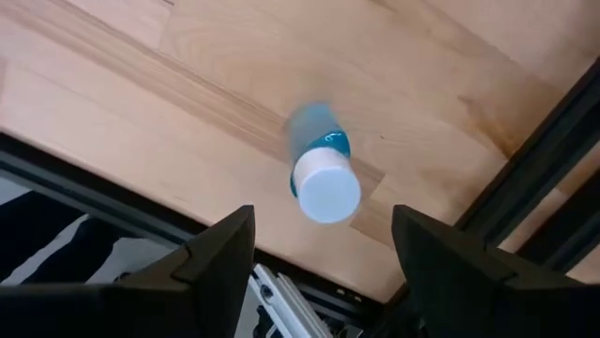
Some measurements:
Would you say the surface at column 549, row 136 sits under 30 centimetres away from the camera? Write 1 for yes and 0 for no.

1

Would you say the surface at column 118, row 41 sits under 11 centimetres away from the camera? Write 1 for yes and 0 for no.

0

Would you say the surface at column 576, row 29 sits under 7 centimetres away from the camera? Write 1 for yes and 0 for no.

0

Would you say the surface at column 493, row 115 sits under 8.5 centimetres away from the camera? Write 1 for yes and 0 for no.

0

Would you say the surface at column 442, row 155 sits under 40 centimetres away from the camera? Write 1 for yes and 0 for no.

1

Would you say the surface at column 527, row 241 sits under 40 centimetres away from the camera? Write 1 for yes and 0 for no.

1

